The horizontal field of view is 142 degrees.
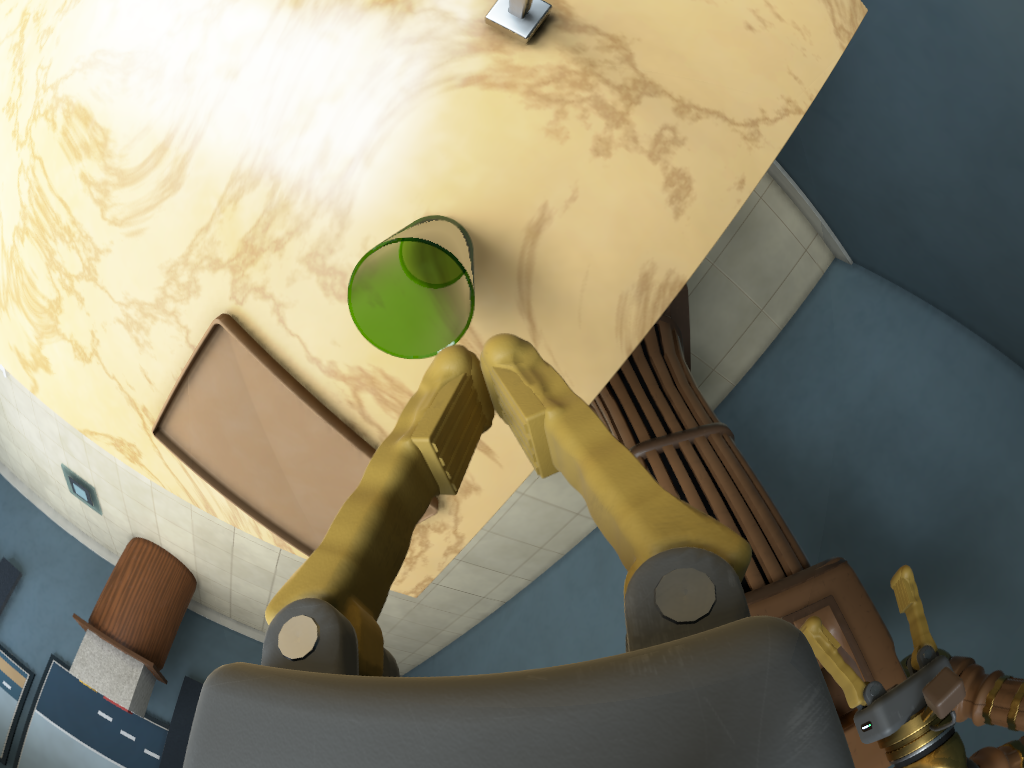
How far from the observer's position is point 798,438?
1.133 meters

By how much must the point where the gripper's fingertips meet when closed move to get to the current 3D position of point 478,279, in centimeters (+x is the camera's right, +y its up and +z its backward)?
(-1.8, 7.8, -17.7)

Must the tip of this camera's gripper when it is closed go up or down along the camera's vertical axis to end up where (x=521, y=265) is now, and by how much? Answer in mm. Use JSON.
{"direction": "up", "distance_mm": 88}

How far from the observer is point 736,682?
3.0cm

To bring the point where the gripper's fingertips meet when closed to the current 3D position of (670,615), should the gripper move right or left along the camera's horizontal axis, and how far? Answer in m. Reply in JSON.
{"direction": "right", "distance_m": 0.030}

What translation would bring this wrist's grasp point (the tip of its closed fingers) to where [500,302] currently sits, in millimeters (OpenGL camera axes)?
(-1, 62, -188)

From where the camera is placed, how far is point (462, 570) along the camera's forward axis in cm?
206.0

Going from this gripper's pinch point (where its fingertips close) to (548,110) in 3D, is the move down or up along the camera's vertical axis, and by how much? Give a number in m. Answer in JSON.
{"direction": "up", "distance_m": 0.190}

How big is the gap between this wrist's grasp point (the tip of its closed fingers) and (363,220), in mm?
216

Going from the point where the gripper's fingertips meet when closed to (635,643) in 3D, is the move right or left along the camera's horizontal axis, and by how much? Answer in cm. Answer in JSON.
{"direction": "right", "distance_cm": 2.5}

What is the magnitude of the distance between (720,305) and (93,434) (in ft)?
5.527

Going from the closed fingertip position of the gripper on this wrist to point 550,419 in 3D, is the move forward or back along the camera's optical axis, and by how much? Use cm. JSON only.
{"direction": "back", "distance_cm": 4.0}

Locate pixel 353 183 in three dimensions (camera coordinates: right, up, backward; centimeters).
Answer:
(-11.8, 14.9, -26.6)

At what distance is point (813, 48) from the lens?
0.200 meters

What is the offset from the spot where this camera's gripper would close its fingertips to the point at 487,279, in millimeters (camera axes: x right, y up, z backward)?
(-11, 78, -177)

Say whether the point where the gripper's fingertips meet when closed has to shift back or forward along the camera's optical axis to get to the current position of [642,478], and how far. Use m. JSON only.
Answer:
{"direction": "back", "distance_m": 0.062}

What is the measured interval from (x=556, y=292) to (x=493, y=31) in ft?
0.686

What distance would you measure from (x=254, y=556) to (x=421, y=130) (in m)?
2.624

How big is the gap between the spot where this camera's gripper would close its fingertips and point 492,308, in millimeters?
199

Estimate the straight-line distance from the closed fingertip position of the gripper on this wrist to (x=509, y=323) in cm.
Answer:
20.4
